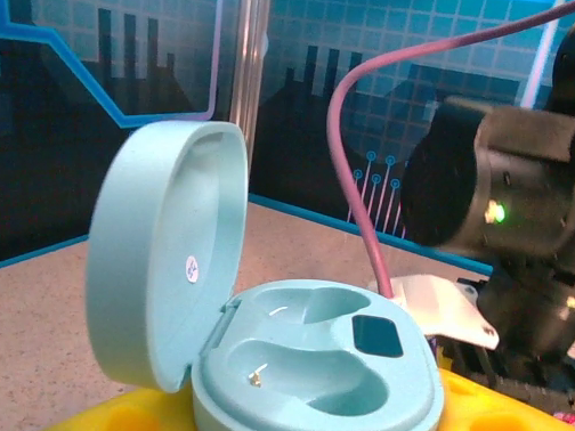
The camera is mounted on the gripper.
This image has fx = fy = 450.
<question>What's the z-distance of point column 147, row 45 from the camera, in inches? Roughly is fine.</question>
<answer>27 in</answer>
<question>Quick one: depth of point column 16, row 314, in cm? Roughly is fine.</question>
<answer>44 cm</answer>
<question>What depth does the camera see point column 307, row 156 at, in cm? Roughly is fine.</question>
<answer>87 cm</answer>
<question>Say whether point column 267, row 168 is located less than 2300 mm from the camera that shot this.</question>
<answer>yes</answer>
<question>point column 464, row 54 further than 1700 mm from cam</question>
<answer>no</answer>
